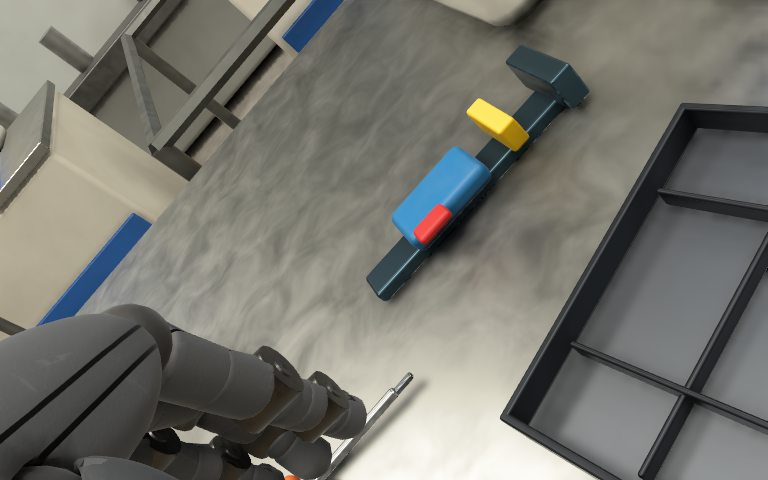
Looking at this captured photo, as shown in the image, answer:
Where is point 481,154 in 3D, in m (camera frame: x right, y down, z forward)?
(0.085, -0.075, 0.620)

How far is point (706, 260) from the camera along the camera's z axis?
425 millimetres

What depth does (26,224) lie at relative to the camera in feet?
7.331

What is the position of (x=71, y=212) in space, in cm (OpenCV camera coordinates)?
(-99.8, -8.8, 226.8)

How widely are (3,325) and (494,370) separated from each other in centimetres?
193.5

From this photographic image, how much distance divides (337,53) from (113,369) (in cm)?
93.8

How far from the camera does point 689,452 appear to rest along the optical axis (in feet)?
1.222

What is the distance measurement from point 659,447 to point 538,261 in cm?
18.4

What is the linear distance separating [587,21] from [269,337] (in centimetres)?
43.0

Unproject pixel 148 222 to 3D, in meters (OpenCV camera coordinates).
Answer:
(-0.786, -0.058, 2.370)

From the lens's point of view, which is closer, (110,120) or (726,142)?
(726,142)

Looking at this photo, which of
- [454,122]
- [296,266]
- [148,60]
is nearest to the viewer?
[454,122]

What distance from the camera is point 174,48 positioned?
3.506 meters

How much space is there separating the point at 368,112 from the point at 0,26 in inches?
169.18

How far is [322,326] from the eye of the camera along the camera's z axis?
0.670m

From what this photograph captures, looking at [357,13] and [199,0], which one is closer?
[357,13]

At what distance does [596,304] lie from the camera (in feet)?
1.493

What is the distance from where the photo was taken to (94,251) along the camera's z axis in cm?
235.3

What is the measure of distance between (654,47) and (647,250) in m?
0.198

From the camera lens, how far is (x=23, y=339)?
94 mm

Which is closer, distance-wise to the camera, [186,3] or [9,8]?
[186,3]

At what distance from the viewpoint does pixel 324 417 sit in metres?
0.164

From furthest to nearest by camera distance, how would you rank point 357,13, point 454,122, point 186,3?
point 186,3, point 357,13, point 454,122
